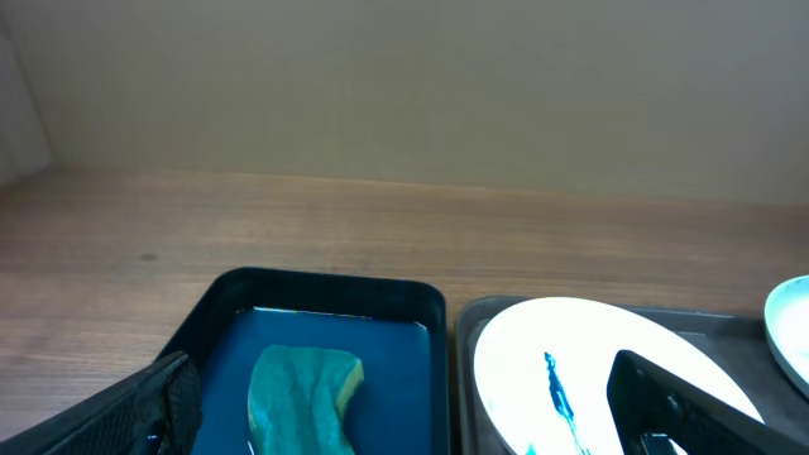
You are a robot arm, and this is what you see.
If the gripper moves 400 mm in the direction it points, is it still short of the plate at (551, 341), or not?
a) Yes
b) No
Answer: b)
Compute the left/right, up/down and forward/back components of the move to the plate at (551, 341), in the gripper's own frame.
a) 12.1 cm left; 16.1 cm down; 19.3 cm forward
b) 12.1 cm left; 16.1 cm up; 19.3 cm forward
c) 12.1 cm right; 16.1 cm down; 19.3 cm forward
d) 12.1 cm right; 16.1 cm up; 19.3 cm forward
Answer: c)
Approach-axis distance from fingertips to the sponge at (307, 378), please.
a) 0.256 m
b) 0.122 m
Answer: b)
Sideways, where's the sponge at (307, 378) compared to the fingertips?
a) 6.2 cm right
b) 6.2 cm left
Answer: b)
